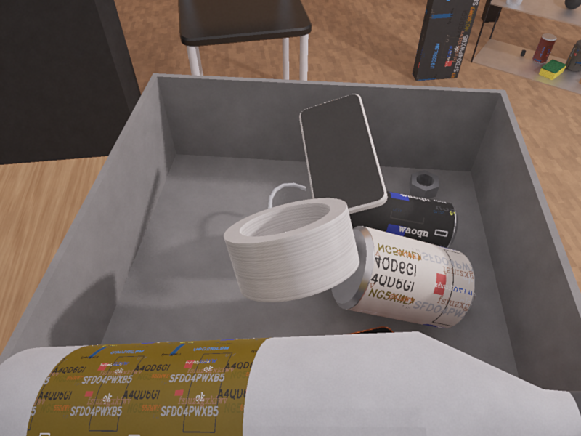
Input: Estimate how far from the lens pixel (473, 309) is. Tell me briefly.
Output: Depth: 18.3 inches.
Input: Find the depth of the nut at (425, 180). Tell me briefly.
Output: Roughly 22.8 inches from the viewpoint.
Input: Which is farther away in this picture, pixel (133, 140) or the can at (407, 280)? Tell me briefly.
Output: Pixel (133, 140) is further.
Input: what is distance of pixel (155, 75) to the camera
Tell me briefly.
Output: About 21.2 inches from the camera.
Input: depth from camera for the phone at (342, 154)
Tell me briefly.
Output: Close to 18.4 inches.
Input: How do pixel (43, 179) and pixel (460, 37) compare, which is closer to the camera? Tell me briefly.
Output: Pretty sure it's pixel (43, 179).
